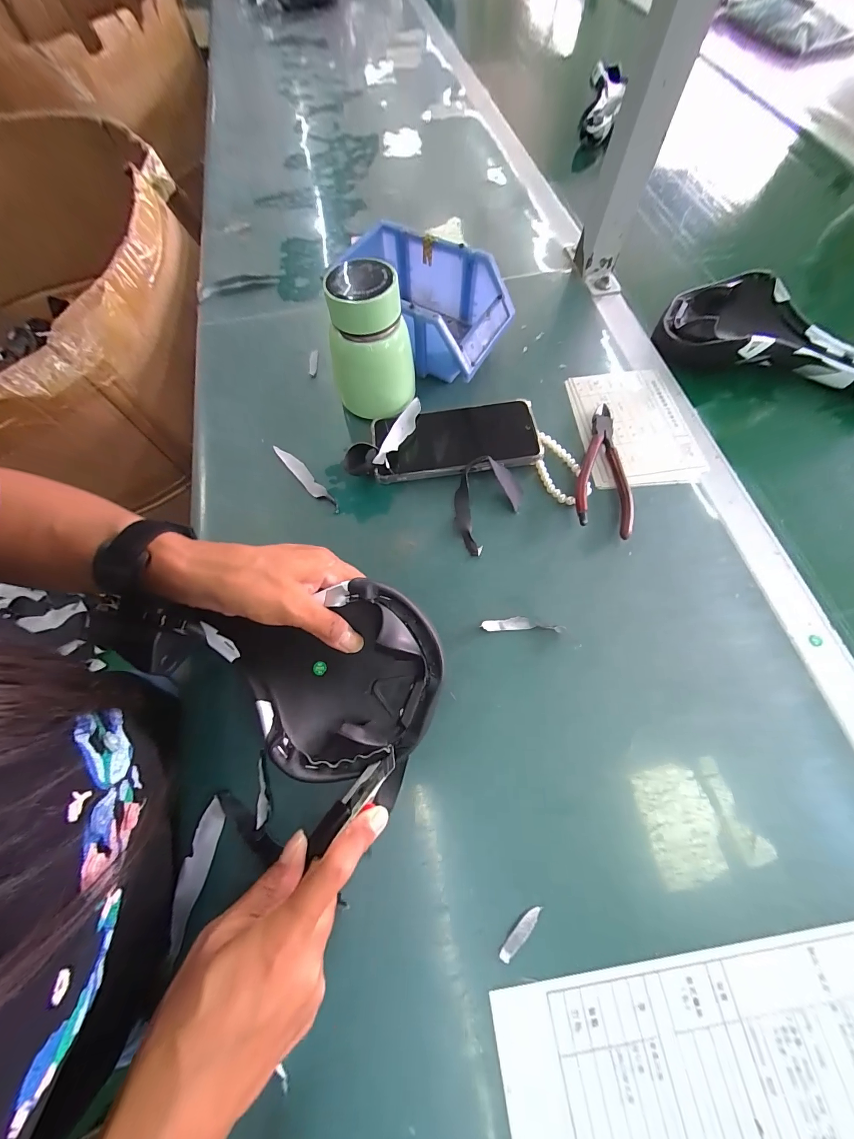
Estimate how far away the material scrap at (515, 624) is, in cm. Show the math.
Opposite edges: (479, 625), (559, 627)
Physical span across the view ≈ 6.8 cm
Apparent span = √((559 − 479)² + (627 − 625)²) = 80 px
Focal length ≈ 380 px
Depth = focal length × physical span / apparent span = 380 × 6.8 / 80 = 32.3 cm
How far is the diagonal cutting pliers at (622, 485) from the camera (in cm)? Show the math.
Opposite edges: (603, 405), (625, 540)
Physical span across the view ≈ 13.6 cm
Apparent span = √((625 − 603)² + (540 − 405)²) = 137 px
Depth = focal length × physical span / apparent span = 380 × 13.6 / 137 = 37.7 cm
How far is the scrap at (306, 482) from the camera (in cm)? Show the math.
Opposite edges: (281, 449), (335, 510)
Physical span across the view ≈ 8.3 cm
Apparent span = √((335 − 281)² + (510 − 449)²) = 81 px
Depth = focal length × physical span / apparent span = 380 × 8.3 / 81 = 38.9 cm
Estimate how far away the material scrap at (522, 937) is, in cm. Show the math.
Opposite edges: (539, 905), (501, 961)
Physical span across the view ≈ 4.4 cm
Apparent span = √((539 − 501)² + (961 − 905)²) = 68 px
Depth = focal length × physical span / apparent span = 380 × 4.4 / 68 = 24.6 cm
